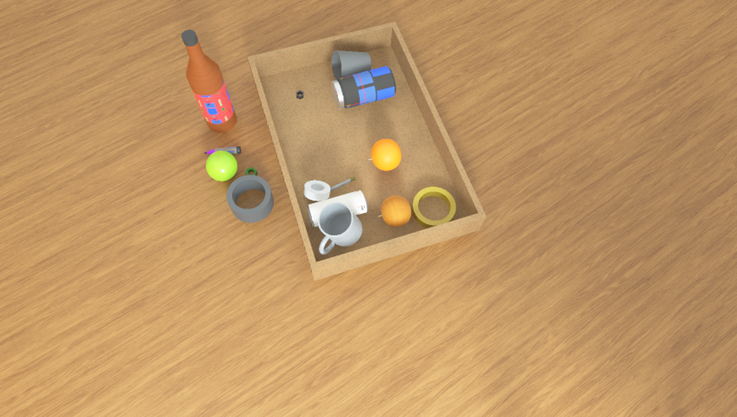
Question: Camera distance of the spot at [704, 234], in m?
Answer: ~1.26 metres

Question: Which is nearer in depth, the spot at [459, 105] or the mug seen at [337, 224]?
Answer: The mug seen at [337, 224]

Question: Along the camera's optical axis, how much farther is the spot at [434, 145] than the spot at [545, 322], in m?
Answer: ~0.19 metres

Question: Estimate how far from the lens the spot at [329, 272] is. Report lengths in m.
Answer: ~1.18 metres

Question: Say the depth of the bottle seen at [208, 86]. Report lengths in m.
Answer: ~1.20 metres

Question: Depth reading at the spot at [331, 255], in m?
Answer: ~1.22 metres

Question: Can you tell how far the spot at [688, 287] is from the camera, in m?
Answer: ~1.21 metres

